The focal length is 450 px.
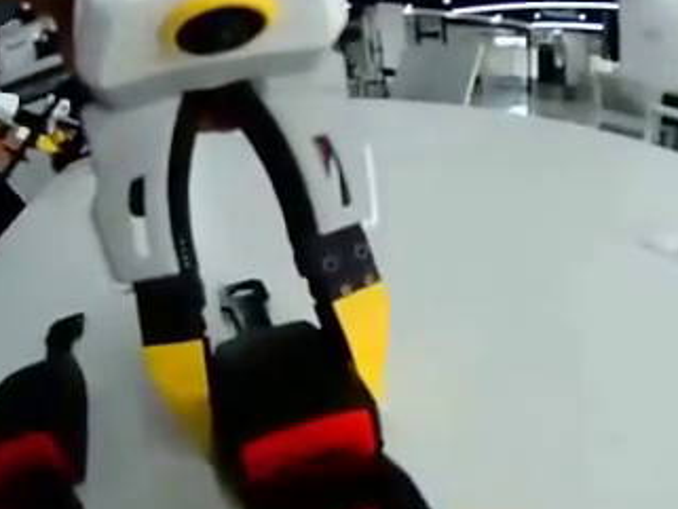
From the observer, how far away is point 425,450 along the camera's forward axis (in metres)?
0.145

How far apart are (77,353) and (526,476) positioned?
9.50 inches

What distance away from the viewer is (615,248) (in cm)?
29.4

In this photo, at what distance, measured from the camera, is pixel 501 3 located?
5.130 m

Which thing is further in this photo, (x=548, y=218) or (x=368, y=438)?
(x=548, y=218)

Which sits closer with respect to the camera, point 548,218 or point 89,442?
point 89,442

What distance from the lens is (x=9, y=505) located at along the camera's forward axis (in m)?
0.095

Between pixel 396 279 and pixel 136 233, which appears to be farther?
pixel 396 279

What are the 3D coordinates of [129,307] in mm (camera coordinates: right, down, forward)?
(-138, 30, 272)

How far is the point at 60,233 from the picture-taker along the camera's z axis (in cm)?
48.5

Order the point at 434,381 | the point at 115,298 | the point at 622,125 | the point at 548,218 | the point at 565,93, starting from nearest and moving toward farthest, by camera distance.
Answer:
the point at 434,381
the point at 115,298
the point at 548,218
the point at 622,125
the point at 565,93

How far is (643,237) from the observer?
12.28 inches

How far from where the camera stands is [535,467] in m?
0.131

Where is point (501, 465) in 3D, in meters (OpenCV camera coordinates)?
(0.057, 0.071, 0.134)

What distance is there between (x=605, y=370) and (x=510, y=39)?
613.1cm

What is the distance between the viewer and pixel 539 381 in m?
0.172

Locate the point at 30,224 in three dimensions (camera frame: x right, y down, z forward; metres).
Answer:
(-0.478, -0.070, 0.580)

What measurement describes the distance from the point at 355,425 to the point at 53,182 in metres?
1.148

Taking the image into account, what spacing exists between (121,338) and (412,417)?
0.174 m

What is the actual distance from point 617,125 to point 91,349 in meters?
3.151

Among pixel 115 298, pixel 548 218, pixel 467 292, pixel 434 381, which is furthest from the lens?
pixel 548 218

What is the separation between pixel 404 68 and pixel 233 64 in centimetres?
177.8

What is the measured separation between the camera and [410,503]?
9.8 centimetres
